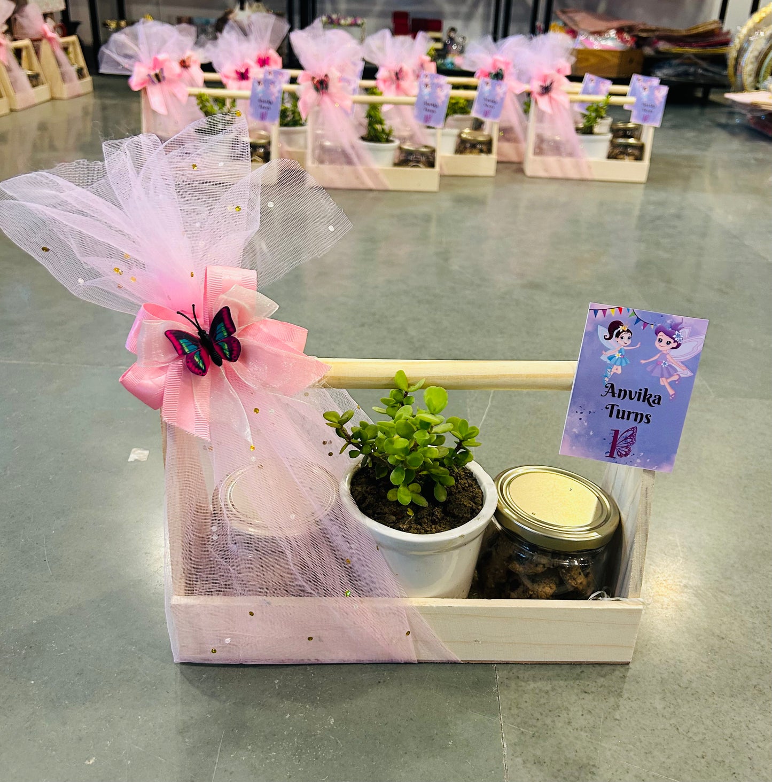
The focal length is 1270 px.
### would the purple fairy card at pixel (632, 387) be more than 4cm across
Yes

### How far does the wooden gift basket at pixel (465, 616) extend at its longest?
27.4cm

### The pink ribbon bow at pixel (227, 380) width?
10.3cm

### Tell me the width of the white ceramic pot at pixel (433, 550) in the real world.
7.9cm

